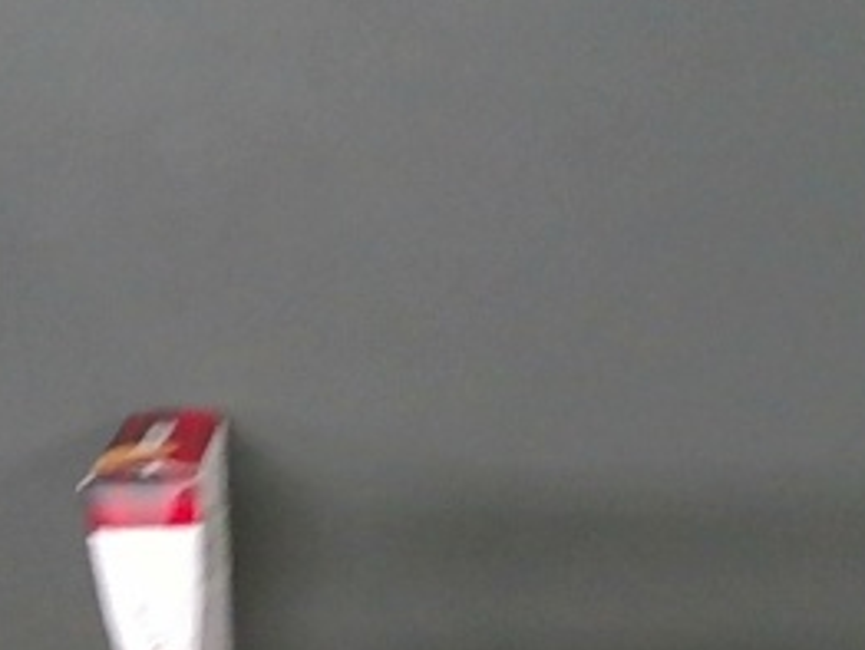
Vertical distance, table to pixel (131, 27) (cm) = 0.0
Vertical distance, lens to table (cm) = 52.7
